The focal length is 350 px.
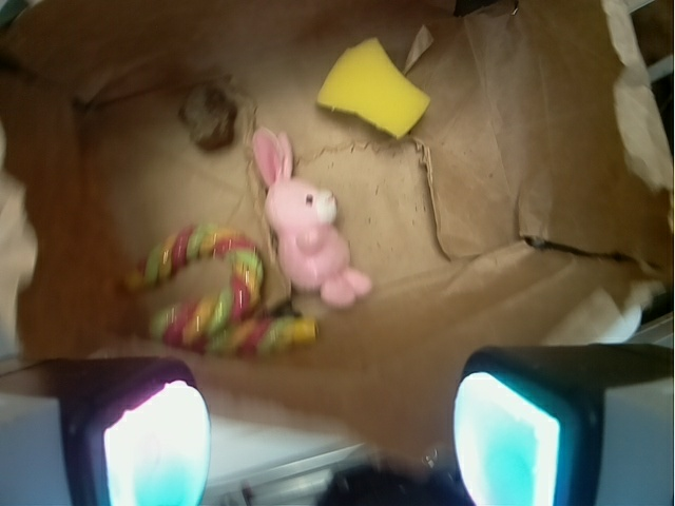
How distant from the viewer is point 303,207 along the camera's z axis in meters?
0.180

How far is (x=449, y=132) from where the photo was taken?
0.213m

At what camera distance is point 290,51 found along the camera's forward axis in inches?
7.99

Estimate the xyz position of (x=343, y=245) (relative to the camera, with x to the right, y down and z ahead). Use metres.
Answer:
(0.012, -0.007, 0.189)

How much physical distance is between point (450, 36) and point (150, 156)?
19.7 cm

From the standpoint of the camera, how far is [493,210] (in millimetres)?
215

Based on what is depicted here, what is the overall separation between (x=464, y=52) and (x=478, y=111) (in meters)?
0.038

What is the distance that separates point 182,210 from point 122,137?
5.6cm

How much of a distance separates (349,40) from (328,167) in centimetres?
7.7

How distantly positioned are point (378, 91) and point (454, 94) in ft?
0.211

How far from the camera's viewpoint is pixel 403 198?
21.5 centimetres

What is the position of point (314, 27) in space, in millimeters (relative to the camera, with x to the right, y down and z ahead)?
(-4, -133, 195)

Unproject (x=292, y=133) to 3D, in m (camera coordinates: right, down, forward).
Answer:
(-0.017, -0.074, 0.207)

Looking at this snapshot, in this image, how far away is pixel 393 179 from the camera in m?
0.214

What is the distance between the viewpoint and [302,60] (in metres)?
0.205

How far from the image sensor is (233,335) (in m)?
0.185

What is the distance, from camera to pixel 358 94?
179 millimetres

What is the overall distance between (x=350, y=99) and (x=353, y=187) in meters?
0.051
